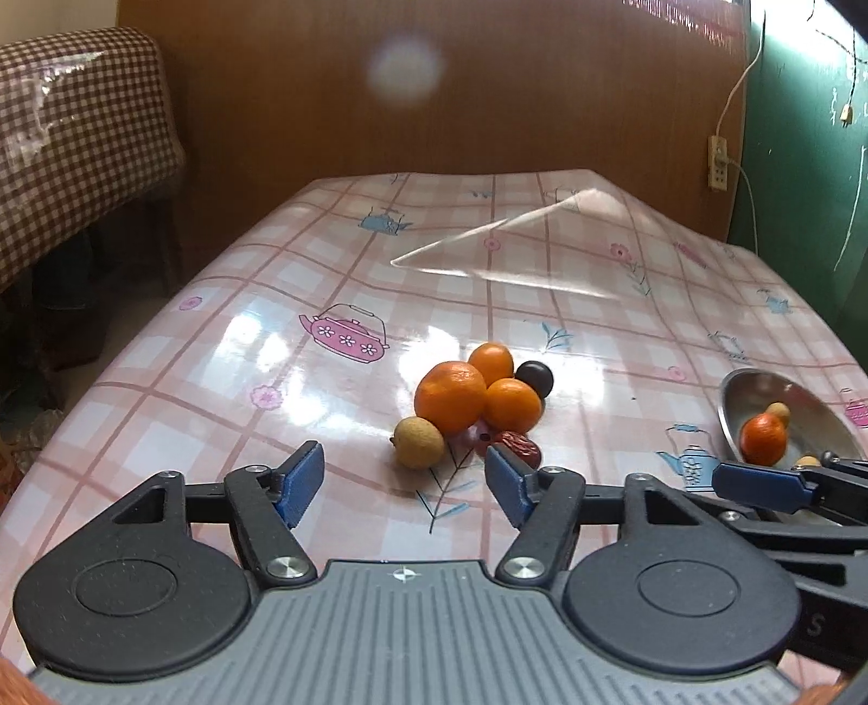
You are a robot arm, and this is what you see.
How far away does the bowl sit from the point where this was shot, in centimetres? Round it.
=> 24
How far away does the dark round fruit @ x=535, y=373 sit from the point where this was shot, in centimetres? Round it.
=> 23
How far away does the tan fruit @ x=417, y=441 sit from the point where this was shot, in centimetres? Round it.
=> 19
